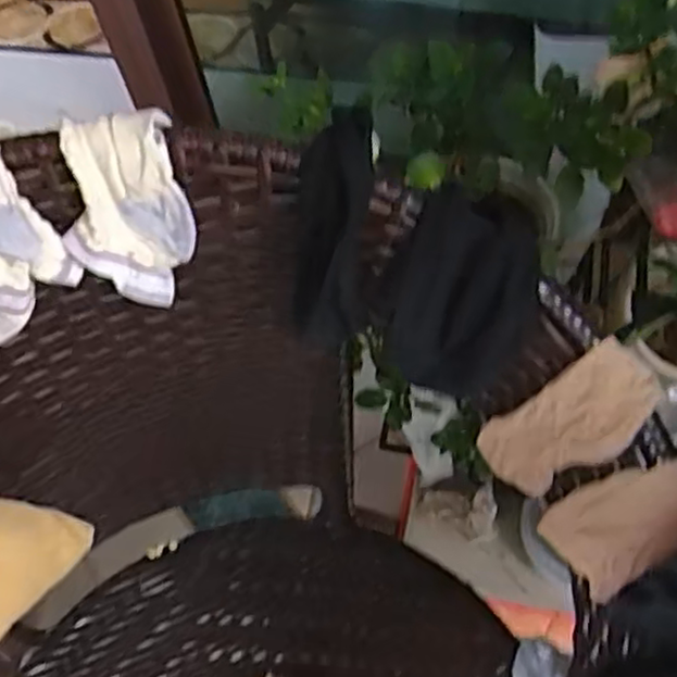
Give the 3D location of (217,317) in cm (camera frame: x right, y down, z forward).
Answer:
(-7.5, -1.3, 47.6)

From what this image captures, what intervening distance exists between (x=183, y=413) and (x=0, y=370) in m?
0.121

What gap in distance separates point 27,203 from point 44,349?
10.2 cm

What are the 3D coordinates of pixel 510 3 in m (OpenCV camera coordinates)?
(0.283, -0.550, 1.234)

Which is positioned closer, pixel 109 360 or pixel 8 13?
pixel 109 360

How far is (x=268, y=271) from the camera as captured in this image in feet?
1.485

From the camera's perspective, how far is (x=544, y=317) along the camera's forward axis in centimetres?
41.2

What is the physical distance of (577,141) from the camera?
0.562 metres

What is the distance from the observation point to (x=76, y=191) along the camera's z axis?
407 millimetres

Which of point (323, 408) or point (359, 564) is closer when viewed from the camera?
point (323, 408)

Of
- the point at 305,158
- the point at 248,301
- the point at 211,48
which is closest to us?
the point at 305,158

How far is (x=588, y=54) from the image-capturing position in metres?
0.644

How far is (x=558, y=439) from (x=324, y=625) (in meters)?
0.274

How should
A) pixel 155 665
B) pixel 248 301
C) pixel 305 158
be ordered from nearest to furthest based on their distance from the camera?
pixel 305 158 < pixel 248 301 < pixel 155 665

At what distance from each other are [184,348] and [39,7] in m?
1.414

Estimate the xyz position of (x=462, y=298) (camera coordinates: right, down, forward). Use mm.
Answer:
(68, -22, 408)

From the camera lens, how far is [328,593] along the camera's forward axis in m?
0.597

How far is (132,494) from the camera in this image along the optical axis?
0.578 meters

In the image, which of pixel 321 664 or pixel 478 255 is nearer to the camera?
pixel 478 255

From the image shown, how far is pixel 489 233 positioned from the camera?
1.327 ft

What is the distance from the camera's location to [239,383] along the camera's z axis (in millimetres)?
517

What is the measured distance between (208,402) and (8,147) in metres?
0.211

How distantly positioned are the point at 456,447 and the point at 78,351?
1.075ft
